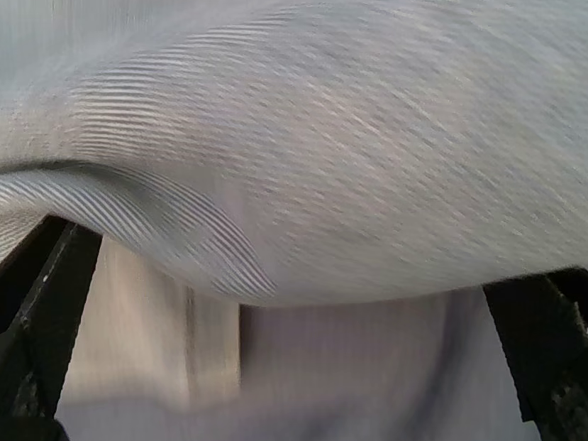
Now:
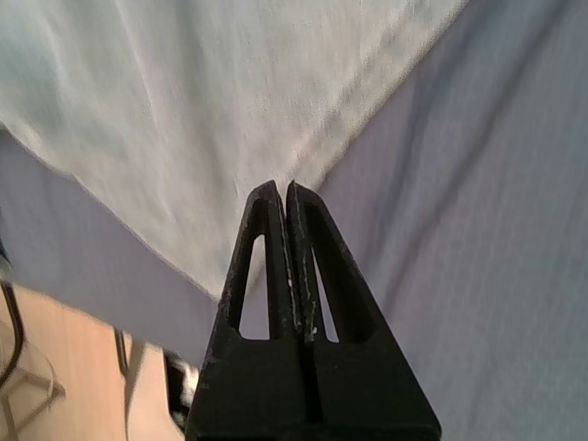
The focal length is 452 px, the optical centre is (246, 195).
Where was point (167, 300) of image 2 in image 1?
out of view
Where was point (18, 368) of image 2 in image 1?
out of view
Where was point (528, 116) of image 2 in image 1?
out of view
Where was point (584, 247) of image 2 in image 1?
out of view
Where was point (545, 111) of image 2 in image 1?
out of view
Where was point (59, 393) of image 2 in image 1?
out of view
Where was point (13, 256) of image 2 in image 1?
out of view
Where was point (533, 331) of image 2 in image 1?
out of view
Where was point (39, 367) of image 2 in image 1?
out of view
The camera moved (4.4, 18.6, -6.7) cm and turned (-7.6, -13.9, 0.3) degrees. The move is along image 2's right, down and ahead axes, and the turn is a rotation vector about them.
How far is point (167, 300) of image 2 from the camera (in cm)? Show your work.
Match in image 1: out of view, so can't triangulate
Estimated depth ≈ 29.5 cm
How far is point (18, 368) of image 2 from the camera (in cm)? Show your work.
Match in image 1: out of view, so can't triangulate
Estimated depth ≈ 145.9 cm
